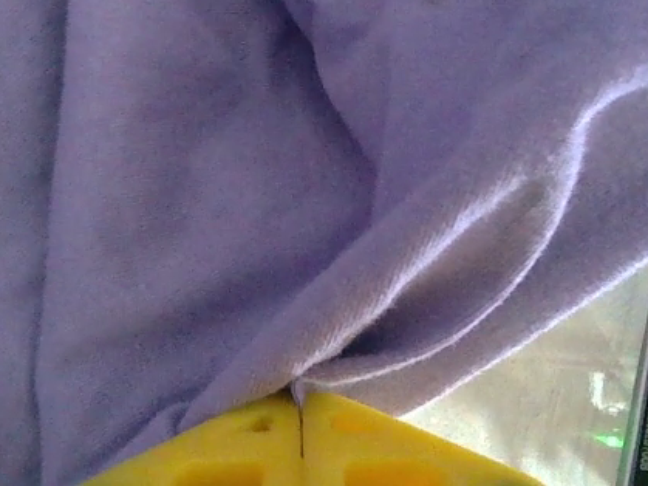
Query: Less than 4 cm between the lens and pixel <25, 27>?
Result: No.
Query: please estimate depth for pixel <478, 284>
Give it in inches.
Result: Around 3.6 in.
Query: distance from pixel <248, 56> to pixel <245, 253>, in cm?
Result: Around 4.2 cm.
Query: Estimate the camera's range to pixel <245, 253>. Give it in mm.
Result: Around 112 mm.
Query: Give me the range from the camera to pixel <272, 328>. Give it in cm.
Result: Around 8.3 cm.
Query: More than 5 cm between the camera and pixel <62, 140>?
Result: Yes.
